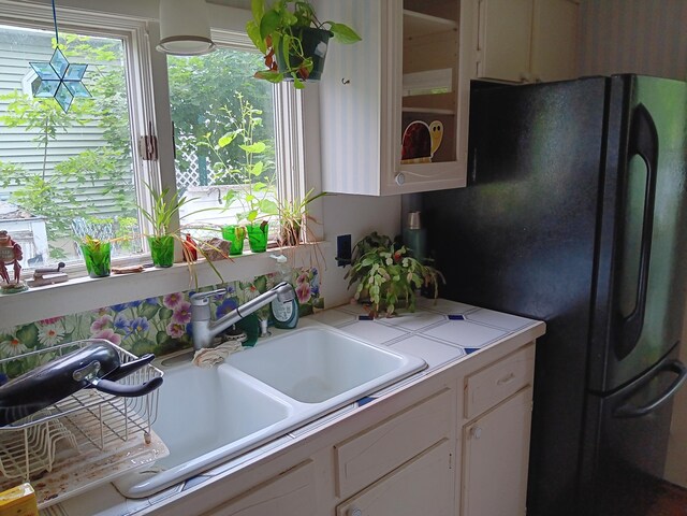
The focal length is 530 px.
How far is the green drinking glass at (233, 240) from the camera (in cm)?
162.8
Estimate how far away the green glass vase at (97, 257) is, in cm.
135.7
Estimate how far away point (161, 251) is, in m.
1.47
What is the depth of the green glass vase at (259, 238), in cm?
167.6
